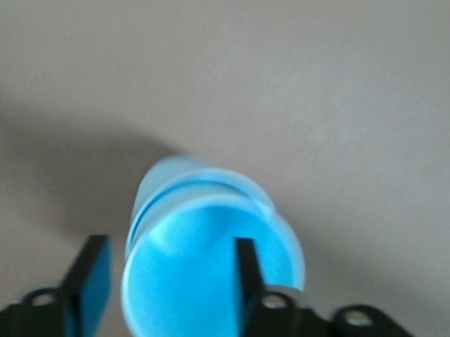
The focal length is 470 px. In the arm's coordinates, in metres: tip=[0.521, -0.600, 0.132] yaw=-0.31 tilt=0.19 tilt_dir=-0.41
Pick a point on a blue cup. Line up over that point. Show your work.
Blue cup: at (165, 250)
Spot straight below the gripper: (146, 190)
Error right in the image ≈ 0.007 m
Error up in the image ≈ -0.025 m
Image right, in the arm's axes = (cos(yaw), sin(yaw)) = (cos(-0.31), sin(-0.31)) = (0.952, -0.305)
Image up, in the arm's axes = (-sin(yaw), cos(yaw)) = (0.305, 0.952)
Move = error right × image right + error up × image up = 0.007 × (0.952, -0.305) + (-0.025) × (0.305, 0.952) = (-0.001, -0.026) m
Goal = tip + move = (0.521, -0.600) + (-0.001, -0.026) = (0.520, -0.626) m
Distance to move = √((-0.001)² + (-0.026)²) = 0.026 m
Lined up before the move (within 0.02 m)? 0.026 ≥ 0.02, so no
